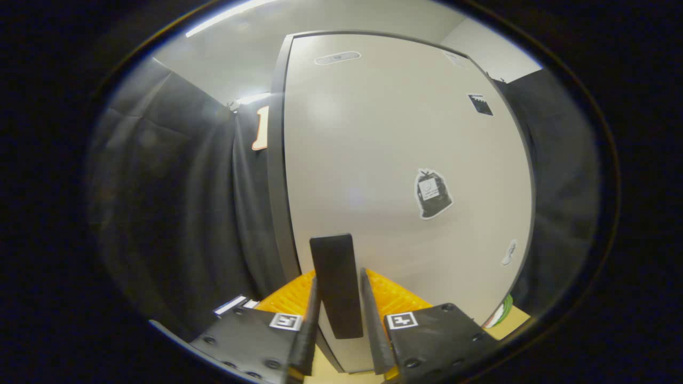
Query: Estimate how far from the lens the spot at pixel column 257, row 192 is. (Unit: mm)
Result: Roughly 813 mm.
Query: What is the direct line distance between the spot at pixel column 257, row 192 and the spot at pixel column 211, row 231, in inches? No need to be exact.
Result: Roughly 13 in.
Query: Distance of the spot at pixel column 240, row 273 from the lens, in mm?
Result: Roughly 685 mm.
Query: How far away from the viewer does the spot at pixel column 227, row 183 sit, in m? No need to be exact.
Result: Roughly 0.78 m.
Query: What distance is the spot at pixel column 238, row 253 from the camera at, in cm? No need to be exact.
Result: Roughly 73 cm.
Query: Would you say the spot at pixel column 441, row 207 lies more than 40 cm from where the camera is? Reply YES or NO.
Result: NO.
